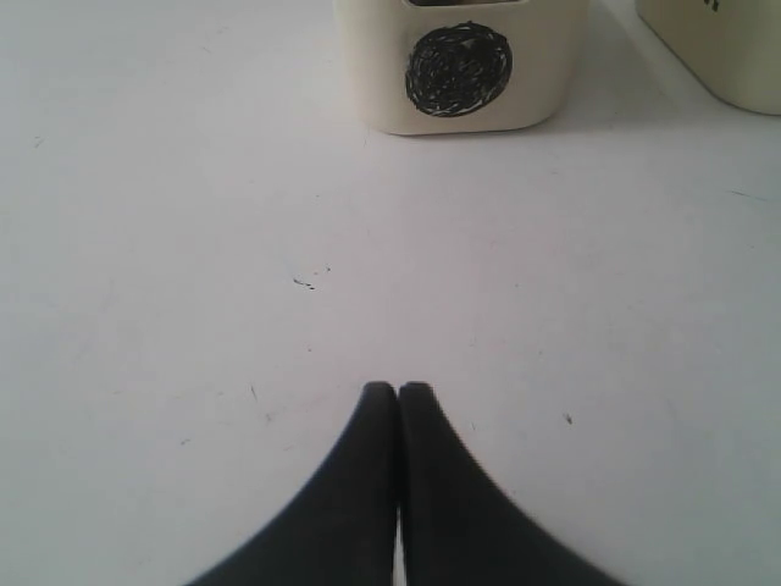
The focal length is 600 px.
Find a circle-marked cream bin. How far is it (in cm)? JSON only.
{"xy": [465, 67], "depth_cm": 38.3}
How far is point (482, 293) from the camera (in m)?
0.31
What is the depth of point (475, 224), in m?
0.36
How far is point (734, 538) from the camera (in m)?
0.22
